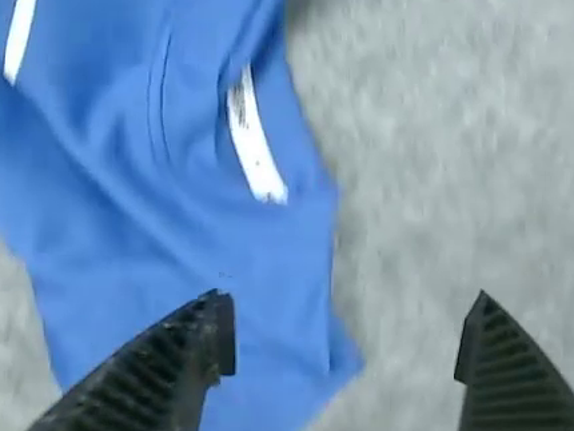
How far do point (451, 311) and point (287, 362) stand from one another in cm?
7.3

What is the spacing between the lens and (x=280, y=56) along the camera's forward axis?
22.4cm

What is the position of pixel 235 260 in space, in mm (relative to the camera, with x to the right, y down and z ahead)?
(-20, 18, 236)

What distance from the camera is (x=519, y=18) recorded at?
23.6 centimetres

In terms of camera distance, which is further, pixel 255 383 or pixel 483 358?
pixel 255 383

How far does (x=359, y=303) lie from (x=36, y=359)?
0.426 ft

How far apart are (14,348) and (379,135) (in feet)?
0.535

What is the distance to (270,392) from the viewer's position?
0.829 feet

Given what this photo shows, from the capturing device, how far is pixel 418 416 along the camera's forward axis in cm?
26.8

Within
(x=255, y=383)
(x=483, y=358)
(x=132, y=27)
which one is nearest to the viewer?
(x=483, y=358)

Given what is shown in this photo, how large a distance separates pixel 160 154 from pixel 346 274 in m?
0.088

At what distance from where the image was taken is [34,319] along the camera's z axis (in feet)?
0.754

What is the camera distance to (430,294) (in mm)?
255

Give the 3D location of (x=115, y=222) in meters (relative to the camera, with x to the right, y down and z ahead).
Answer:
(-0.064, 0.003, 0.226)

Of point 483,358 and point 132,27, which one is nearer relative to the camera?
point 483,358

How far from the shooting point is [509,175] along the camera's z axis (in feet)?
0.816

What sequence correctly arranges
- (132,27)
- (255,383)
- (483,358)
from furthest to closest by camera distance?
(255,383)
(132,27)
(483,358)

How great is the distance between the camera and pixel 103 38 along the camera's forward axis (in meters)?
0.212

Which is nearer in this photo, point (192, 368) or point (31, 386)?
point (192, 368)

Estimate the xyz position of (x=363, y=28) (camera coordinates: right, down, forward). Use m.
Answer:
(0.028, -0.069, 0.227)

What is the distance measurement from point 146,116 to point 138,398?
5.54 inches

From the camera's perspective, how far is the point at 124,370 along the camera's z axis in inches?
4.03

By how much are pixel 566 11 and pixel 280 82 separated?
11.5cm
